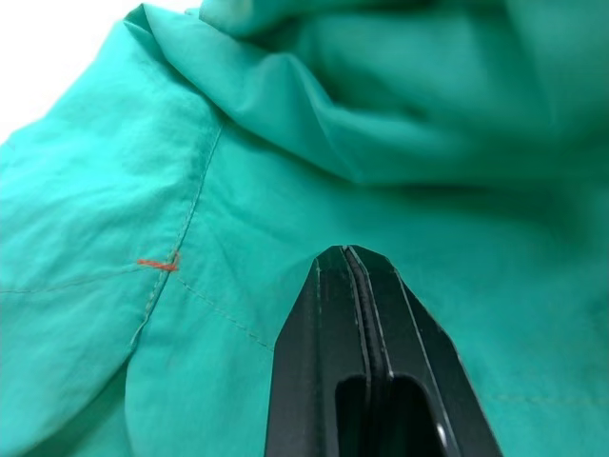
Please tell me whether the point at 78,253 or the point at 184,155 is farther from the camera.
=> point at 184,155
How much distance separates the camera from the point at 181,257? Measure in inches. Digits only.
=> 3.7
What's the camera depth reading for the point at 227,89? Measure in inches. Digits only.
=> 4.6
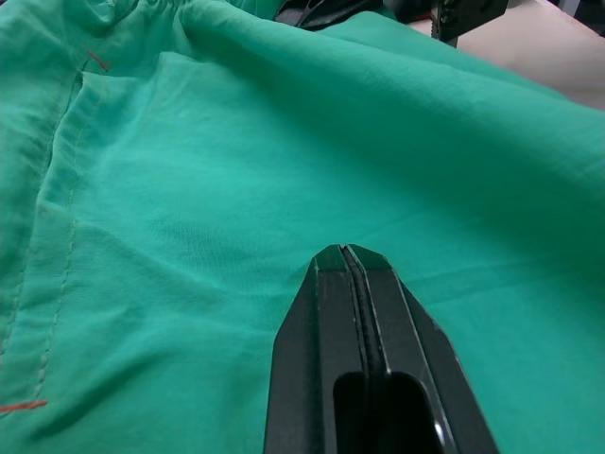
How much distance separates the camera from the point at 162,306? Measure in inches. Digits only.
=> 3.6
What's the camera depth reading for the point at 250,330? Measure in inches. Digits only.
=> 3.4
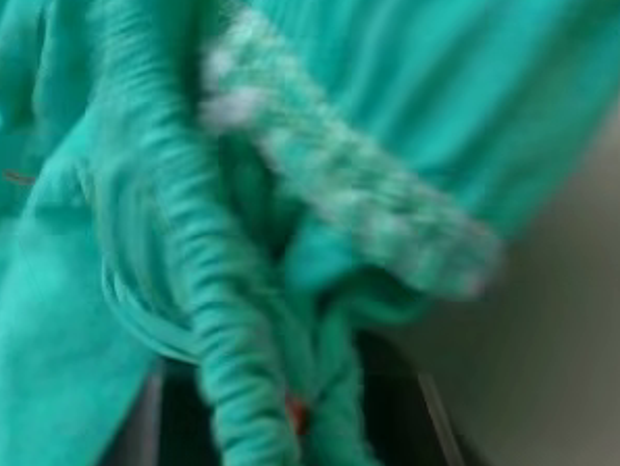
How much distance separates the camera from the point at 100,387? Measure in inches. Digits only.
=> 3.6
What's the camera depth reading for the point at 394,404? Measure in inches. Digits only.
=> 2.7
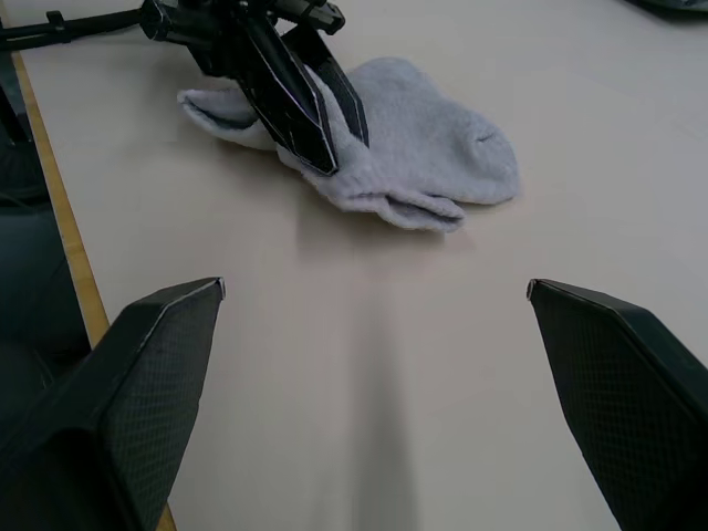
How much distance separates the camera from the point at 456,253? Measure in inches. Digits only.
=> 8.0
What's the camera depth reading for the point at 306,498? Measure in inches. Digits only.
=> 5.4
